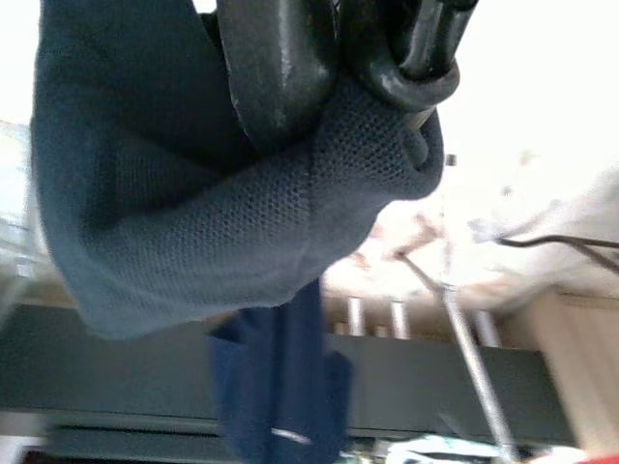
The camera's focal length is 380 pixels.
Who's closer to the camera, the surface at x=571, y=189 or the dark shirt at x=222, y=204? dark shirt at x=222, y=204
